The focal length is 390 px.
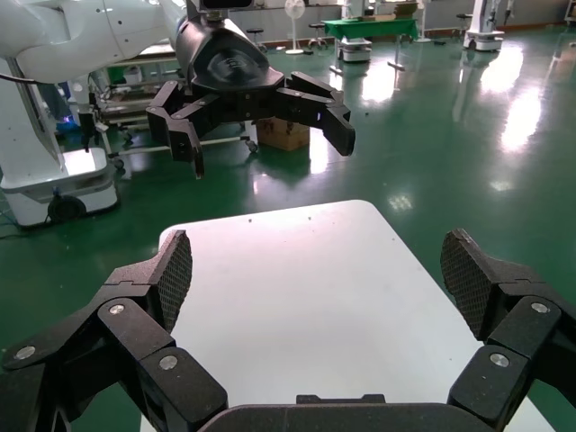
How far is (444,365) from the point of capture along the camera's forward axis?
599mm

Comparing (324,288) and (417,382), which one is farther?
(324,288)

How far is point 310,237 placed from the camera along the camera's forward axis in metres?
0.89

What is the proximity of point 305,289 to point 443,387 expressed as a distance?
29.3cm

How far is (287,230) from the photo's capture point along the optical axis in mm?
917

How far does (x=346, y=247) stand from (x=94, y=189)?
6.514 ft

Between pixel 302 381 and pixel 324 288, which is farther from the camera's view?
pixel 324 288

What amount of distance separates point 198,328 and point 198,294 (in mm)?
87

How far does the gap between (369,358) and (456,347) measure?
0.470 ft

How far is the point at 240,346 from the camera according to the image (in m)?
0.65

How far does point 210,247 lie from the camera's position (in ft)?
2.88

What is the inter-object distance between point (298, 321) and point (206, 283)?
0.21 m

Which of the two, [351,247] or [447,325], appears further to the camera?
[351,247]

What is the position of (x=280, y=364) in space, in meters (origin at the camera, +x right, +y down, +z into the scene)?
(-0.012, 0.236, 0.619)

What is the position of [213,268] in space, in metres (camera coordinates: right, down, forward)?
(-0.155, 0.110, 0.820)

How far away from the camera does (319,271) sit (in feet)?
2.63

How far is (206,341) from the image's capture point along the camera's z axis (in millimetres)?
666

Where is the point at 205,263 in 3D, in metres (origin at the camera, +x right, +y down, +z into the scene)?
(-0.175, 0.100, 0.831)

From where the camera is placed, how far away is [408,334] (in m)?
0.65

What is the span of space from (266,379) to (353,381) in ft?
0.43

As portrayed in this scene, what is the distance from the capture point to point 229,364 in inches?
24.61
